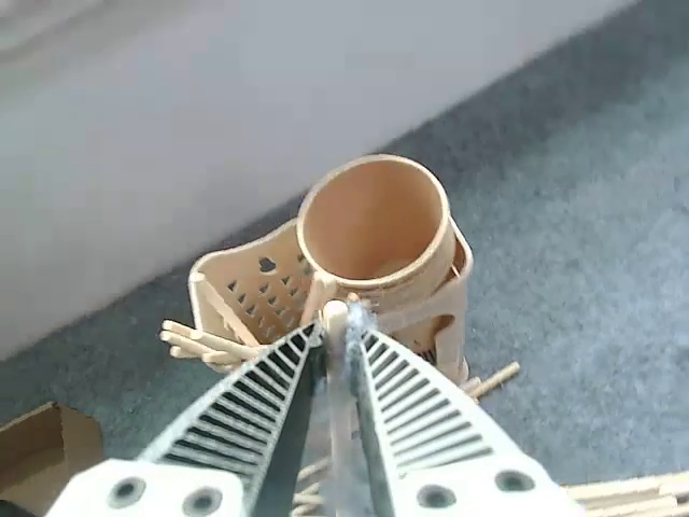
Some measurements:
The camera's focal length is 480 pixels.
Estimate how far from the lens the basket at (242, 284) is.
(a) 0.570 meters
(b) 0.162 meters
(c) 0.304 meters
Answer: (c) 0.304 meters
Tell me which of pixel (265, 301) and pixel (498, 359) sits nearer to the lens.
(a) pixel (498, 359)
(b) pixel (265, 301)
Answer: (b) pixel (265, 301)
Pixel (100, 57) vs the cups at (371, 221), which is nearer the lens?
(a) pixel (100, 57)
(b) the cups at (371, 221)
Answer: (b) the cups at (371, 221)
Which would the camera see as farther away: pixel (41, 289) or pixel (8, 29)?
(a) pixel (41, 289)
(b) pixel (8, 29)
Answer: (a) pixel (41, 289)
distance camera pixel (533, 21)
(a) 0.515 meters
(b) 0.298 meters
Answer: (a) 0.515 meters
